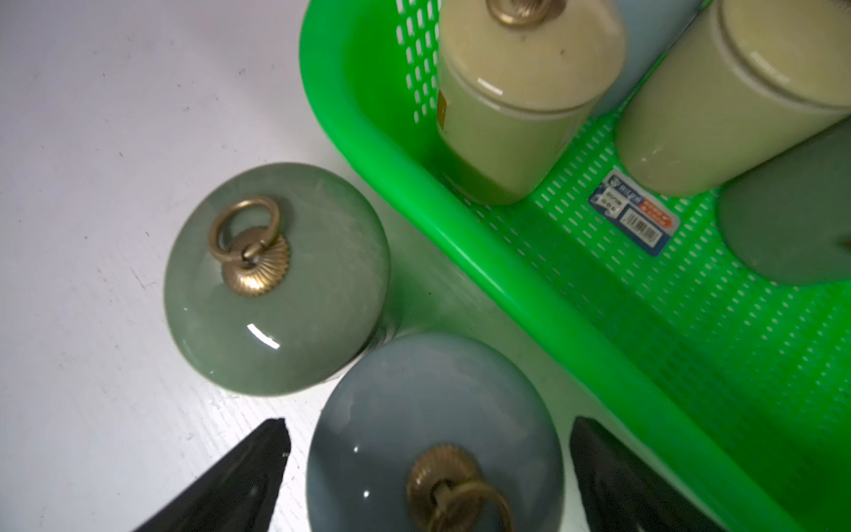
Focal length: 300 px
- If the goal is clearance from the bright green basket at (x=710, y=353), is the correct sideways move for the gripper right or left?
= left
- Does a forward move of 9.8 cm take the gripper's fingertips past the bright green basket at (x=710, y=353)?
= Yes.
- Hey, the gripper's getting a bit close to the sticker at (x=630, y=207) — which way should it scoot sideways to line up?
= right
- If someone slid the sticker at (x=630, y=207) over to the bright green basket at (x=710, y=353), would it travel up or down in the frame?
= down
